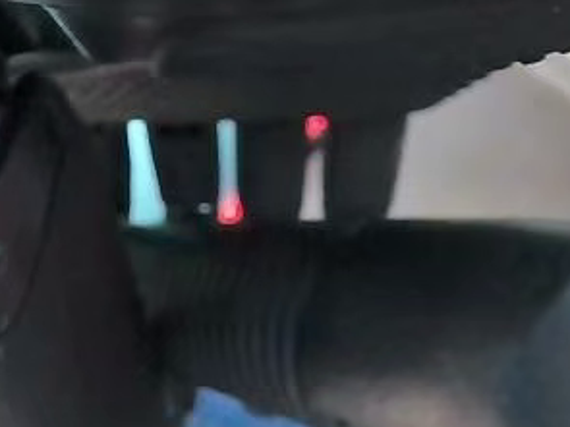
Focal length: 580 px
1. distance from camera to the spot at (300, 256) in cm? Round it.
9 centimeters
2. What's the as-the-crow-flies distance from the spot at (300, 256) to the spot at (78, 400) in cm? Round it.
4 centimeters
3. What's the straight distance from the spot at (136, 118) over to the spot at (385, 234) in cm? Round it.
4 centimeters
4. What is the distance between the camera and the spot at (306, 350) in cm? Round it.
8 centimeters
